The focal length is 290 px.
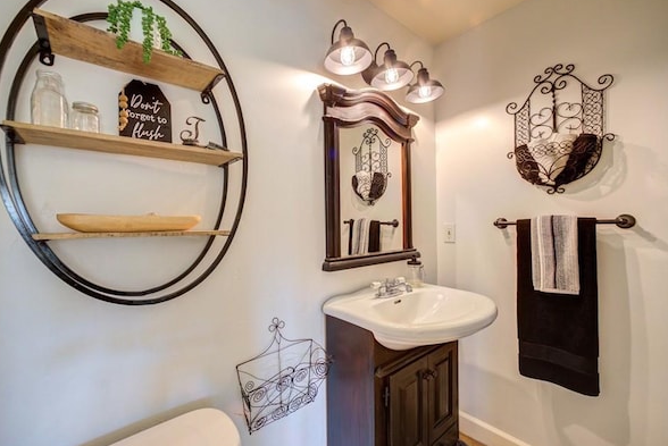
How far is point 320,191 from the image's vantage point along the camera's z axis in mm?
1328

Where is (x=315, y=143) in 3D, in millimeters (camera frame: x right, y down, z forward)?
(-89, -364, 1315)

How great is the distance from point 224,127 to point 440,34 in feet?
5.15

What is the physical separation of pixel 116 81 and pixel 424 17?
1.62 m

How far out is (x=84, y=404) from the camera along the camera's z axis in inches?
30.5

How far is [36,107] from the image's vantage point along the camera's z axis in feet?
2.27

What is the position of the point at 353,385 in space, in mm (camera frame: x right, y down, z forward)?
(78, 662, 1164)

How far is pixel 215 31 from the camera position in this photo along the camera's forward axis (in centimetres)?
104

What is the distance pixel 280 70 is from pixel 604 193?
1.55m

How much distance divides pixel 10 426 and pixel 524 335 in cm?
195

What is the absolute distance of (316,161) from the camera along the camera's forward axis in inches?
51.9

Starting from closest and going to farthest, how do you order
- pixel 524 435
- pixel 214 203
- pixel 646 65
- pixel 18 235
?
1. pixel 18 235
2. pixel 214 203
3. pixel 646 65
4. pixel 524 435

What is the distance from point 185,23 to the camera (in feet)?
3.16

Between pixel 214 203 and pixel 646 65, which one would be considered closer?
pixel 214 203

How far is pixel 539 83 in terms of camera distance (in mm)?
1525

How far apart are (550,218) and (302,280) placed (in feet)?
3.97

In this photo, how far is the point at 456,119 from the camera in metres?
1.85

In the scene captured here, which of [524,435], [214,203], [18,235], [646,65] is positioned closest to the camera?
[18,235]

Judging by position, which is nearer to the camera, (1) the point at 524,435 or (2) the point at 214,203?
(2) the point at 214,203

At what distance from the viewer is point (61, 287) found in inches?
29.5

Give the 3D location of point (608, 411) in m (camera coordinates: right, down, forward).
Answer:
(1.24, 0.85, 1.34)

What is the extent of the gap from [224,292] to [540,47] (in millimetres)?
1940

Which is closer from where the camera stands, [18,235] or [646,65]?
[18,235]
